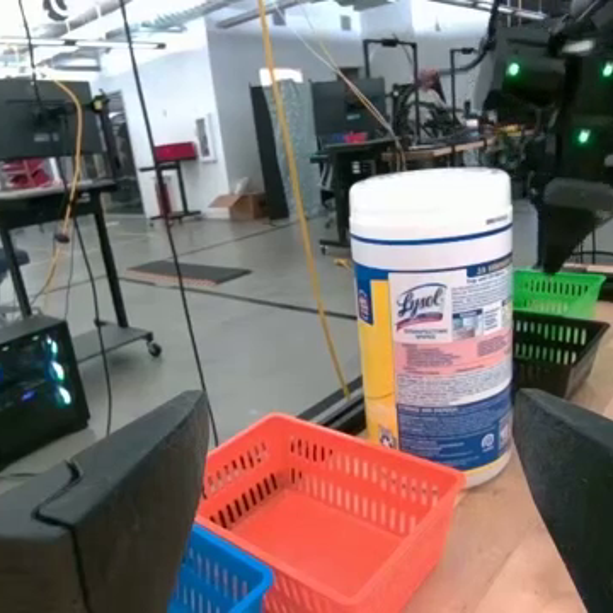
* **the blue bin located at column 225, row 581 lateral offset from the jaws:** Left 2.0 inches.
* **tool tip to the orange bin located at column 327, row 503:** 11.5 inches.
* **approach-axis distance from the gripper tips to the blue bin located at column 225, row 581:** 4.4 inches.
